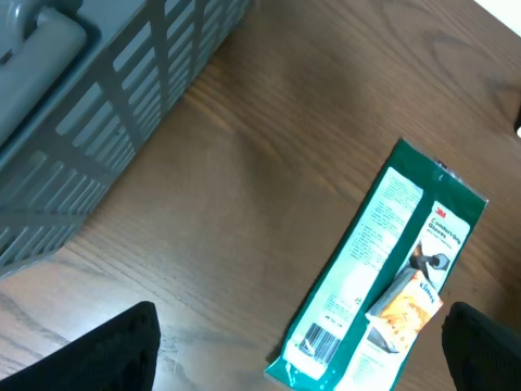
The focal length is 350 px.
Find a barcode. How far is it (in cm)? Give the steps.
Pixel: (318, 347)
Endpoints: (311, 357), (328, 331)
Span in the image = sqrt((328 - 311)**2 + (357 - 331)**2) = 31 px
True span ~ 3.0 cm
Depth = focal length * true span / span in the image = 350 * 3.0 / 31 = 33.9 cm
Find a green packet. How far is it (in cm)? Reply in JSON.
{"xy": [420, 210], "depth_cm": 41.5}
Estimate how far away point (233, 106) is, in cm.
37.9
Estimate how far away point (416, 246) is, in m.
0.405
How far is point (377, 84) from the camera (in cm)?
43.2
